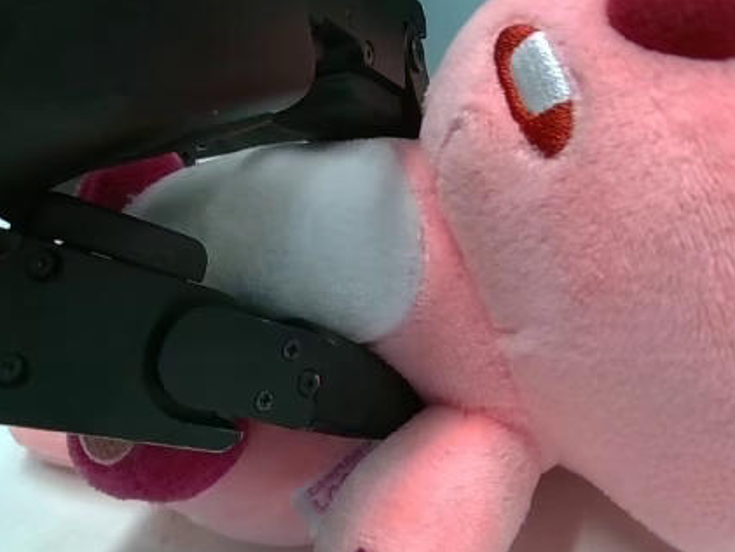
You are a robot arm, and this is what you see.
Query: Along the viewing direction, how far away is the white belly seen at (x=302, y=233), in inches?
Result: Estimated at 4.2 in.
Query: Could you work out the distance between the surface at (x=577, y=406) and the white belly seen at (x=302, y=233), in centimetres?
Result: I'd say 4.8 cm.
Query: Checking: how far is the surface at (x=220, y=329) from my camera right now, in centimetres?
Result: It's about 9.5 cm away.
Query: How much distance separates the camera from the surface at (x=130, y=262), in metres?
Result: Depth: 0.091 m.
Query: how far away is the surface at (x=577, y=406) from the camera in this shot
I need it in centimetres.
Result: Estimated at 10.4 cm.
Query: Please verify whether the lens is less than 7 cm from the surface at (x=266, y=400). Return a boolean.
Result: False
